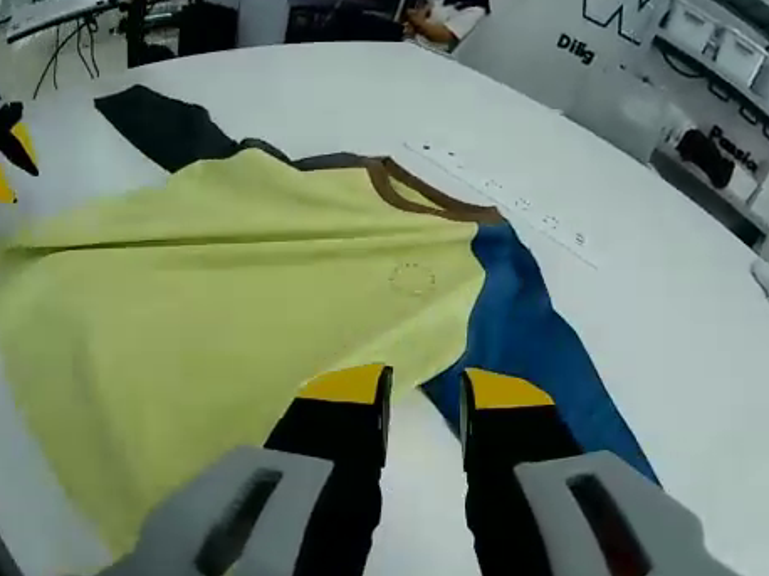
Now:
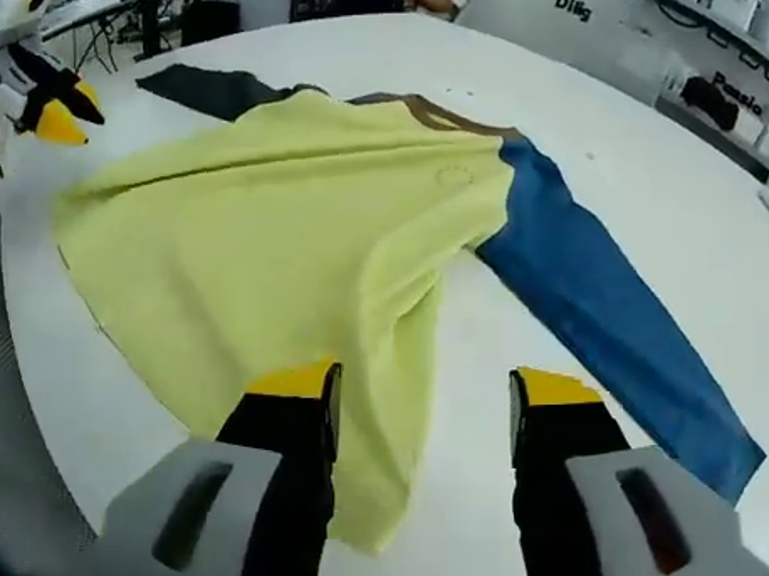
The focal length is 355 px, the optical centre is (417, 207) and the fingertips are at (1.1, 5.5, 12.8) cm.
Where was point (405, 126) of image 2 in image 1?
[364, 204]
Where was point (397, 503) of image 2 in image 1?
out of view
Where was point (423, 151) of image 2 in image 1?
[382, 242]
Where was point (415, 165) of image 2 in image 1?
[369, 258]
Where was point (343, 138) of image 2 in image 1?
[289, 217]
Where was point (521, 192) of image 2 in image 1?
[490, 301]
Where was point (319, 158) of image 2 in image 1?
[260, 243]
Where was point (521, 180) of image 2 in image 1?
[493, 285]
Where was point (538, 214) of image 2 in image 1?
[507, 329]
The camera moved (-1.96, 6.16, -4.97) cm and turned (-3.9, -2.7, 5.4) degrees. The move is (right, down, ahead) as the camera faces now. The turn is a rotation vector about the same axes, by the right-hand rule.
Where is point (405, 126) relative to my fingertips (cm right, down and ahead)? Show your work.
Match in image 1: (364, 204)
Lens distortion: small
Without the rotation = (364, 204) rotated by (3.9, 2.7, -5.4) degrees = (380, 184)
Disparity in y = 184 - 126 = 58 px
Pixels from centre = 184 - 207 = -23 px
Depth = (focal length × move down - pixels from centre × move ahead) / disparity = (355 × 6.16 - (-23) × (-4.97)) / 58 = (2186.8 - 114.31) / 58 = 2072.49 / 58 = 35.7 cm
Right of the camera ≈ -1.3 cm
Down from the camera ≈ -8.4 cm
Offset = (right, down, depth) - fingertips = (-1.3, -8.4, 35.7) - (1.1, 5.5, 12.8) = (-2.4, -13.9, 22.9) cm
Between the fingers? no
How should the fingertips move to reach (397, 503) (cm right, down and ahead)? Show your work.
Match in image 1: out of view, so can't triangulate
Depth by eye ≈ 11.6 cm
Right of the camera ≈ -0.9 cm
Down from the camera ≈ 13.0 cm
Offset = (right, down, depth) - fingertips = (-0.9, 13.0, 11.6) - (1.1, 5.5, 12.8) = (-2.0, 7.5, -1.2) cm
Between the fingers? no
